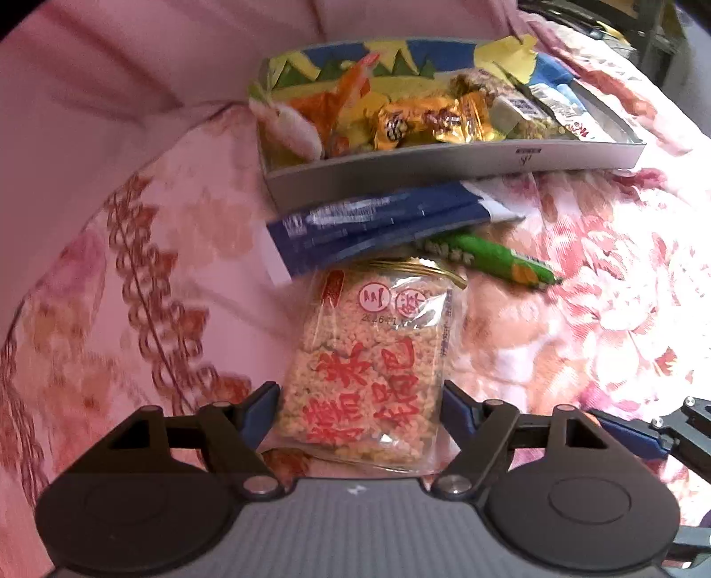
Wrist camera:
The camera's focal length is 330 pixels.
Prompt: I need the actual distance from the spot at (386, 174) to the spot at (101, 421), not the on-screen one.
A. 0.343 metres
B. 0.240 metres
Response: B.

Prompt: Work out which of the spot at (339, 364) and the spot at (276, 84) is closer to the camera.
A. the spot at (339, 364)
B. the spot at (276, 84)
Response: A.

Prompt: Q: distance between the spot at (276, 84) and the spot at (506, 325)?
A. 0.349 metres
B. 0.162 metres
Response: A.

Prompt: How far away from the viewer does the spot at (506, 325) sit?
A. 0.362 metres
B. 0.176 metres
Response: B.

Prompt: quick q: the spot at (101, 421) farther from cam than the spot at (132, 167)?
A. Yes
B. No
Response: B.

Prompt: From where this photo was taken, how far away is the spot at (624, 217)?
A. 0.214 metres
B. 0.387 metres
C. 0.118 metres
Response: A.

